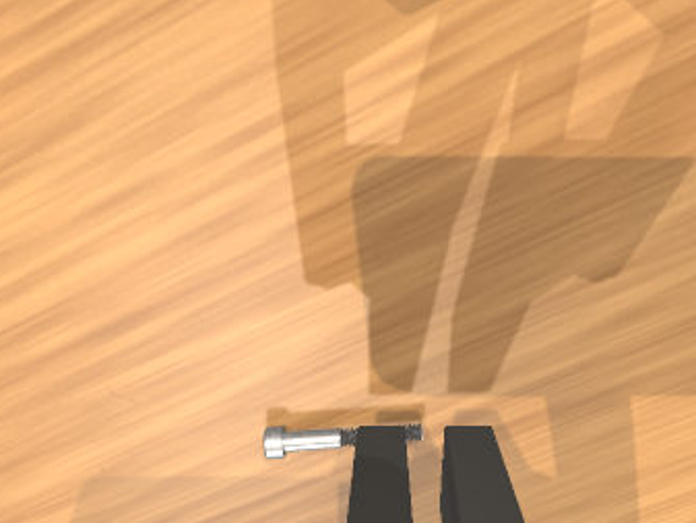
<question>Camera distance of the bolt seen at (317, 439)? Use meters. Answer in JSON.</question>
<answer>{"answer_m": 0.157}</answer>
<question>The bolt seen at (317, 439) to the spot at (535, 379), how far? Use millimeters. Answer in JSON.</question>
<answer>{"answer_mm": 44}</answer>
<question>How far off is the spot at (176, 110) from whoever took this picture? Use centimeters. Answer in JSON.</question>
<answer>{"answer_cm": 12.5}</answer>
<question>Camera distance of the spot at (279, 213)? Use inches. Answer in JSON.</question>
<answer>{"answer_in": 5.3}</answer>
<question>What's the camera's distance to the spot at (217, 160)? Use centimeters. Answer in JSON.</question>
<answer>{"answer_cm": 13.0}</answer>
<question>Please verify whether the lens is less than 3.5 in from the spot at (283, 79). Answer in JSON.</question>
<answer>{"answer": false}</answer>
